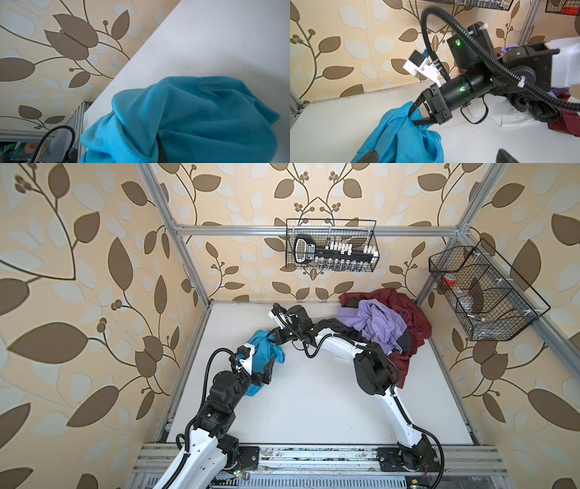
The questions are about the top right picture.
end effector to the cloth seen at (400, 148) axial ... 77 mm
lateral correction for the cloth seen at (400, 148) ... left
